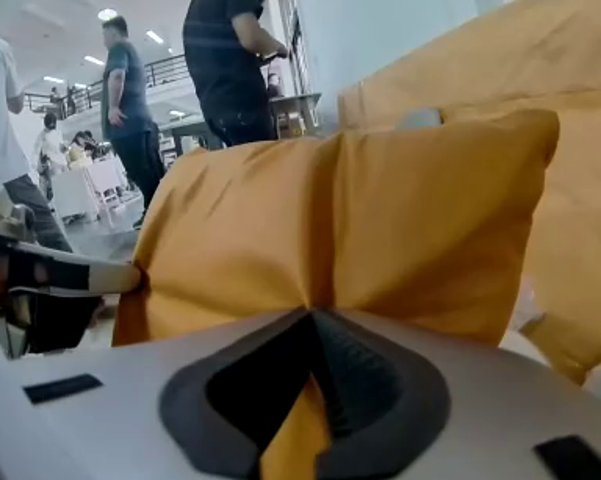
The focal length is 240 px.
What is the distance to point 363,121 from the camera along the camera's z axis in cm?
114.5

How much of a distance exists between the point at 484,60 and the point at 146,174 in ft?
6.83

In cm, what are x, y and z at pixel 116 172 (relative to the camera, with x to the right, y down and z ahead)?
(-258.1, -82.3, 272.9)

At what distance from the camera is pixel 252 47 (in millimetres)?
721

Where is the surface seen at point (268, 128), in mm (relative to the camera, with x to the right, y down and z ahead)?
(-148, -491, 967)

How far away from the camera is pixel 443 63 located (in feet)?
1.64

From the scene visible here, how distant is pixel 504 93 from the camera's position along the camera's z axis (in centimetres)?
36.3

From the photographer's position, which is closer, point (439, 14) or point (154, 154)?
point (439, 14)

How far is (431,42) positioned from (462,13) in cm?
14.2

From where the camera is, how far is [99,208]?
236.9 centimetres

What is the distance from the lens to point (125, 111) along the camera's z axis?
4.288ft

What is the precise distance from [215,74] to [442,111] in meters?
0.87

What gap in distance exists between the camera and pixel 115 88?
3.830 feet

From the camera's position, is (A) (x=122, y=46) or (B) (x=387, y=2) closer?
(B) (x=387, y=2)

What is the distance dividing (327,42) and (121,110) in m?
1.67

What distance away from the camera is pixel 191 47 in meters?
0.75

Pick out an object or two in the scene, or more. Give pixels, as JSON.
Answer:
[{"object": "cushion", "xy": [340, 225]}]

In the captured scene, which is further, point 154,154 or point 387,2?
point 154,154
